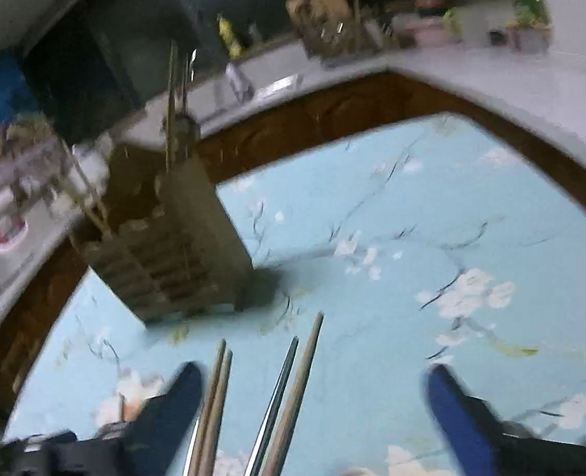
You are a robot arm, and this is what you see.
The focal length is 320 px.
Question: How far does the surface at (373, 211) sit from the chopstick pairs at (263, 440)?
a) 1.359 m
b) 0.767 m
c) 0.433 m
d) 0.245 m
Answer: d

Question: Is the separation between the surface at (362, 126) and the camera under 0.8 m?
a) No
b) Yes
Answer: a

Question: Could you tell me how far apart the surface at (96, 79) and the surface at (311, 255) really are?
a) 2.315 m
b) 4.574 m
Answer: a

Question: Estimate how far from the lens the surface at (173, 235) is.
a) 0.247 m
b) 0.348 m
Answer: a

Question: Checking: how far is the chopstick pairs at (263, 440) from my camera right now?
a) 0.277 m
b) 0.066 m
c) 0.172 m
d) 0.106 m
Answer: c

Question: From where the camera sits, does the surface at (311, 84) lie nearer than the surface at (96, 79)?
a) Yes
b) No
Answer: a

